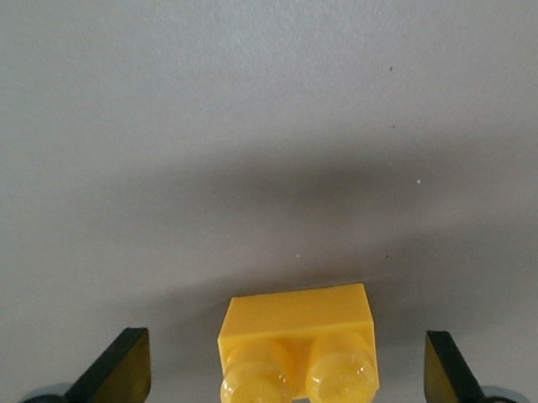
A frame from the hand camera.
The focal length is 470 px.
Input: In this picture, how far from the camera is the yellow block at (288,345)? (in meters)
Output: 0.187 m
Input: Determine the lateral and vertical displacement of the end effector required to align it with the yellow block at (288,345) in the tool frame. (in meters)
Output: left: 0.002 m, down: 0.012 m
